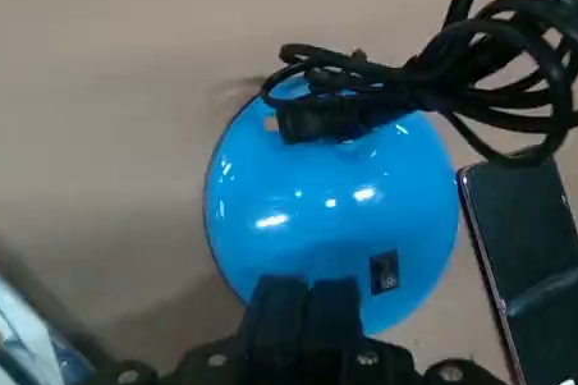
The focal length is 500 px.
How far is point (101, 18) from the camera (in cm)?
23.3
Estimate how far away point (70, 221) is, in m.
0.216
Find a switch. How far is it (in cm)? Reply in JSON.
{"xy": [384, 270], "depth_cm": 23.1}
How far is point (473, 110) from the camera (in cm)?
14.7
